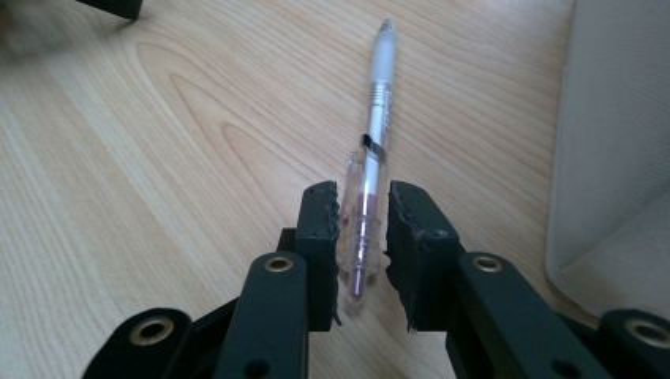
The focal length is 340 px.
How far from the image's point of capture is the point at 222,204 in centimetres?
13.6

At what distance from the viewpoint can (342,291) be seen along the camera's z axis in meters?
0.115

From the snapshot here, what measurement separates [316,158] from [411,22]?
0.347ft

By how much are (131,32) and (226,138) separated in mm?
110

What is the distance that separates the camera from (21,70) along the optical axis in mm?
188

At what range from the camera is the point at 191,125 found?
159 mm

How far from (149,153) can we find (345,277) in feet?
0.342

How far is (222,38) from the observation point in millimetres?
192

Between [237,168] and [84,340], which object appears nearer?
[84,340]

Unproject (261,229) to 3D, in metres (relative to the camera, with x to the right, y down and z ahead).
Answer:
(-0.027, 0.015, 0.129)

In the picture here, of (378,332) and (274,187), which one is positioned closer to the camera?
(378,332)

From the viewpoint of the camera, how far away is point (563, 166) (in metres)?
0.124

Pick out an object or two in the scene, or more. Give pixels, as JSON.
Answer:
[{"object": "clear pen", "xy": [368, 149]}]

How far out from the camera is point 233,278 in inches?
4.71

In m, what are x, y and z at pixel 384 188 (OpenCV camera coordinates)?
(0.019, 0.000, 0.128)

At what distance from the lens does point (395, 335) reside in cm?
10.7

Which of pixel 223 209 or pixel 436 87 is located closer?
pixel 223 209

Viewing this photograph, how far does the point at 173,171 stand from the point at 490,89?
0.148 m
